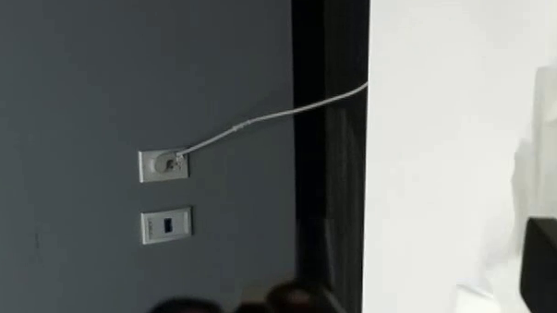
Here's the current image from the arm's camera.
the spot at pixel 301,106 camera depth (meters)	1.61
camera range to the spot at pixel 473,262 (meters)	0.39
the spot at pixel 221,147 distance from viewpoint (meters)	1.51
